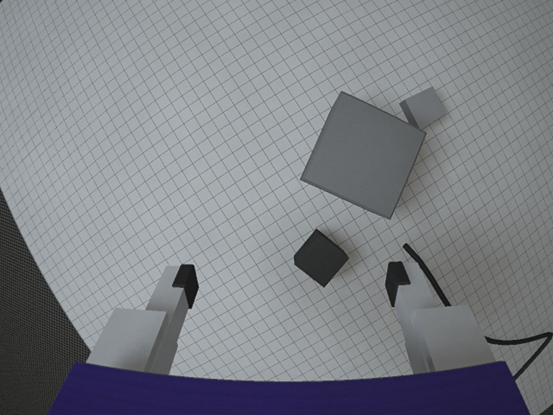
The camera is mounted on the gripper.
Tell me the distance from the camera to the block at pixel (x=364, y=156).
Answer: It's 0.210 meters away.
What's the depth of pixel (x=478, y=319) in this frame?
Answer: Depth: 0.277 meters.
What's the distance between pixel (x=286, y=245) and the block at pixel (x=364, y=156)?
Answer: About 0.103 meters.
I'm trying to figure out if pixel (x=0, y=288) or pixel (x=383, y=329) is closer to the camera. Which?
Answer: Pixel (x=383, y=329) is nearer the lens.
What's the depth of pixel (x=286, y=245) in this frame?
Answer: Close to 0.279 meters.
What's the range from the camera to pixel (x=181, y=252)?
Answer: 0.283 meters from the camera.
